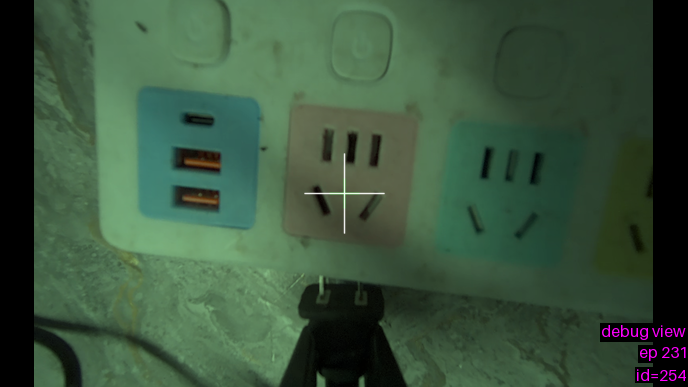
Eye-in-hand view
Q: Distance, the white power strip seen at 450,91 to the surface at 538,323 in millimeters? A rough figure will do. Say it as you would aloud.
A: Ninety-eight millimetres.
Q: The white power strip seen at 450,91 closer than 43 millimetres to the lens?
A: No.
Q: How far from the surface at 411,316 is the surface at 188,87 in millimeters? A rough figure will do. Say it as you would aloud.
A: One hundred ten millimetres.
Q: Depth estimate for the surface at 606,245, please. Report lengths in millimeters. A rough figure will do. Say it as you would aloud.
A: Eighty millimetres.
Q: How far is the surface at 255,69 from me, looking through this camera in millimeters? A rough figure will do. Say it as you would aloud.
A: Seventy-three millimetres.
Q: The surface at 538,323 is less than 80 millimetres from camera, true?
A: No.
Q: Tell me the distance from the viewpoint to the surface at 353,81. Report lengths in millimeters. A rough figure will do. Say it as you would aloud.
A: Seventy-two millimetres.
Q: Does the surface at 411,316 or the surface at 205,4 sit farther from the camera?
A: The surface at 411,316.
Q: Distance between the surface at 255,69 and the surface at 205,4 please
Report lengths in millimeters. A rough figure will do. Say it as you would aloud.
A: Twenty millimetres.
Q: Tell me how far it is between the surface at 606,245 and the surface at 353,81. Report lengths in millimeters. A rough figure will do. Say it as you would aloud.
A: Eighty-eight millimetres.
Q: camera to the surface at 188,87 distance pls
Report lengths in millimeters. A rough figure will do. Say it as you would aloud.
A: Seventy-three millimetres.
